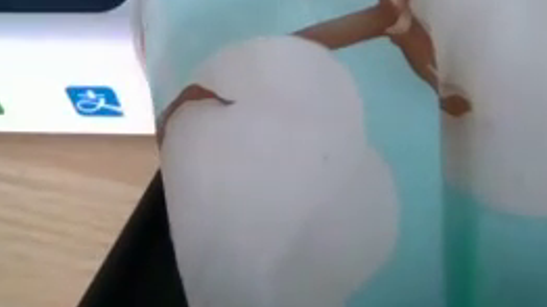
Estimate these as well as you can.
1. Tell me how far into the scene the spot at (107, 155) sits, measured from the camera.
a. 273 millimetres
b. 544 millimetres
a
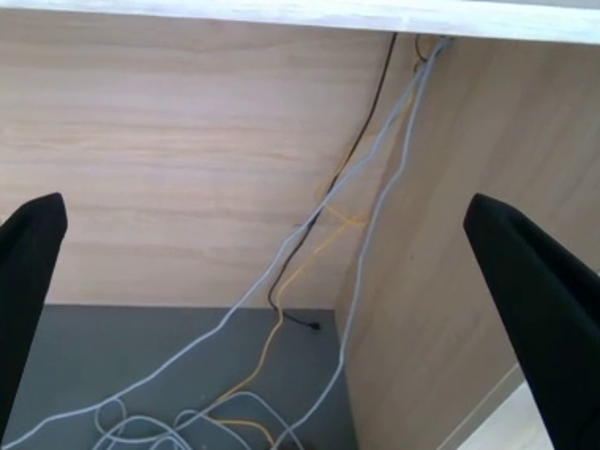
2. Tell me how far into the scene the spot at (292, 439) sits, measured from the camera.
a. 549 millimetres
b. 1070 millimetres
b
